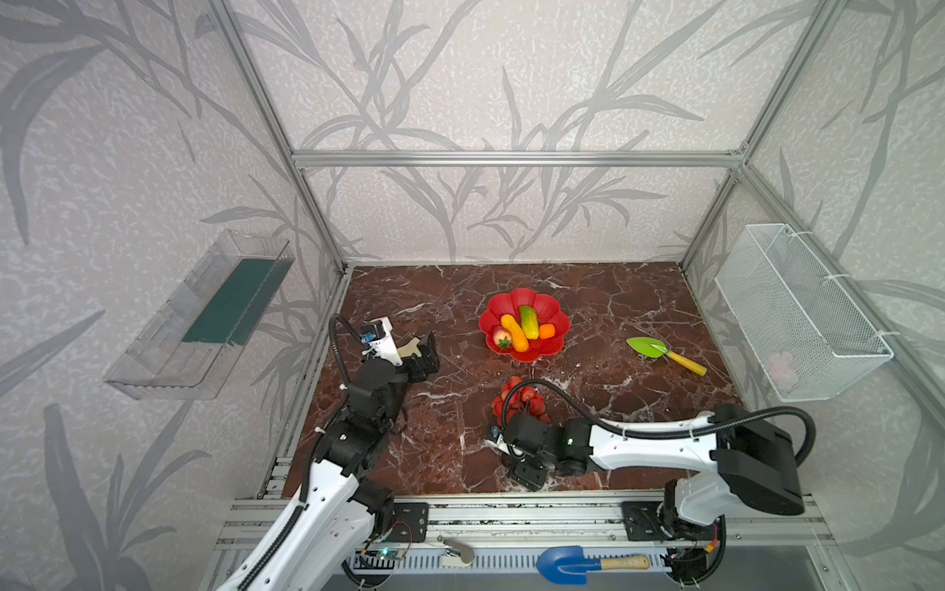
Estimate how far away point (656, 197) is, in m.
1.092
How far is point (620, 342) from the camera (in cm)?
104.6
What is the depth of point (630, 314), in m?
1.112
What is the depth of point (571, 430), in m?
0.602
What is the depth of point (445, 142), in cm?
94.7
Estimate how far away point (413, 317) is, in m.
1.099
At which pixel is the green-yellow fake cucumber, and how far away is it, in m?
(528, 317), 1.044 m
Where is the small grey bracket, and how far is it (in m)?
(456, 553), 0.714 m
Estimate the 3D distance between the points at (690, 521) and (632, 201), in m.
0.831
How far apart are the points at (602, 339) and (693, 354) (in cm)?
25.4
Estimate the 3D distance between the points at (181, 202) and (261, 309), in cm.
23.1
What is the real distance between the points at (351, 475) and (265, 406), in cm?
52.4
